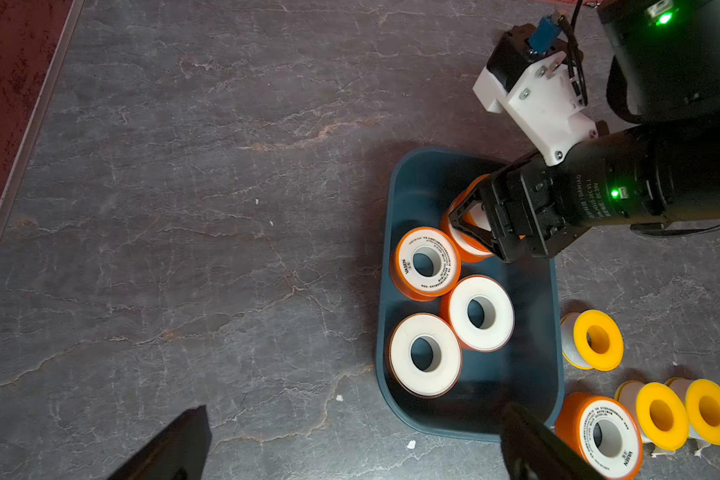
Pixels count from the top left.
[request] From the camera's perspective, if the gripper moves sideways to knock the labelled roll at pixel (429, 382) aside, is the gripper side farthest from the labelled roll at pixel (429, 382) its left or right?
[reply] left
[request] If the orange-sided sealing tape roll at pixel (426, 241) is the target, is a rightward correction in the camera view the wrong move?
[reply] no
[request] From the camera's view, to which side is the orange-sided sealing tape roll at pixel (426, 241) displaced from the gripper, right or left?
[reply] right
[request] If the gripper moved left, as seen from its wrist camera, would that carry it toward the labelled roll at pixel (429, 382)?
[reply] no
